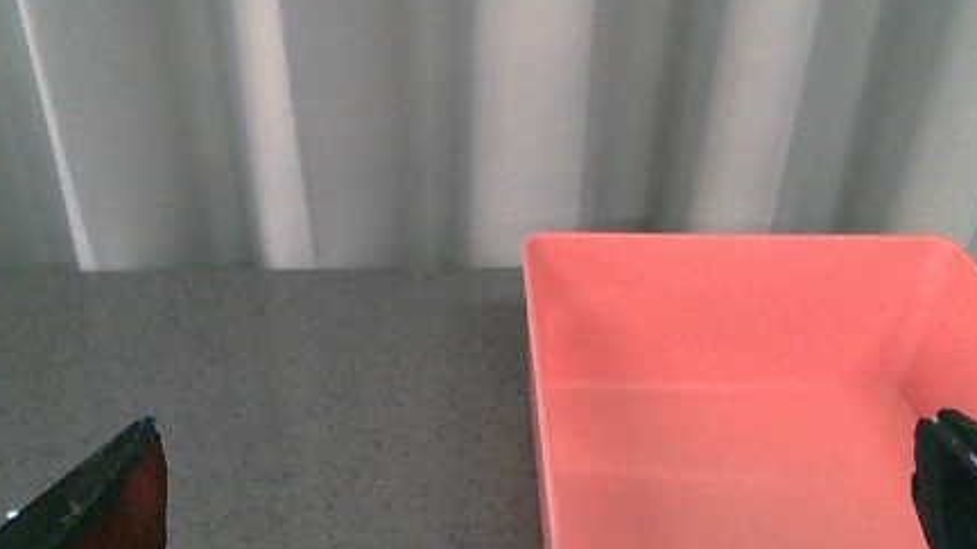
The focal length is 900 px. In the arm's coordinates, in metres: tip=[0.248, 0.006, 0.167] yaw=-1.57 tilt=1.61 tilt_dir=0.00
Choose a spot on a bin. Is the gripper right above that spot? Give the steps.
Bin: pixel (785, 475)
Going straight down, the gripper lands: below the image
Offset right in the image ≈ 0.170 m
Offset up in the image ≈ 0.290 m
Image right, in the arm's axes = (cos(yaw), sin(yaw)) = (cos(-1.57), sin(-1.57)) = (0.001, -1.000)
Image up, in the arm's axes = (-sin(yaw), cos(yaw)) = (1.000, 0.001)
Move = offset right * image right + offset up * image up = 0.170 * (0.001, -1.000) + 0.290 * (1.000, 0.001) = (0.290, -0.170) m
New position = tip + move = (0.248, 0.006) + (0.290, -0.170) = (0.538, -0.164) m
Distance to move = sqrt(0.290^2 + (-0.170)^2) = 0.336 m
Lined up (within 0.02 m)? 0.336 >= 0.02, so no
